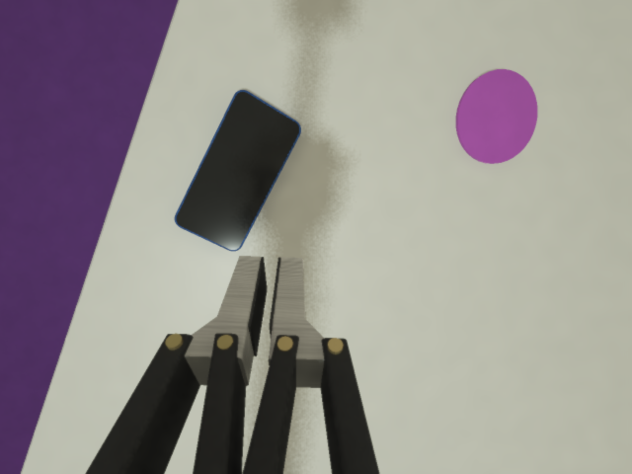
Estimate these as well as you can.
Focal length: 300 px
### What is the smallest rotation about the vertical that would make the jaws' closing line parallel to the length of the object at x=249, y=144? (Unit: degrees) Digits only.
63

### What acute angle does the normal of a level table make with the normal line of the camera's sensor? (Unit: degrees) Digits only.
15

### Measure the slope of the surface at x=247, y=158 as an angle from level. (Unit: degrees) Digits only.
0

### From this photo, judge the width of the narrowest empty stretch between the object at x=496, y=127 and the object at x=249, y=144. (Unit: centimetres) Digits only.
17

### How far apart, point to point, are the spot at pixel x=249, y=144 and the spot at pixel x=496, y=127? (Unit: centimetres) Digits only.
26

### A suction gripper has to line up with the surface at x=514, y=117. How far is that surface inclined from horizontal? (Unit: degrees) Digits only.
0

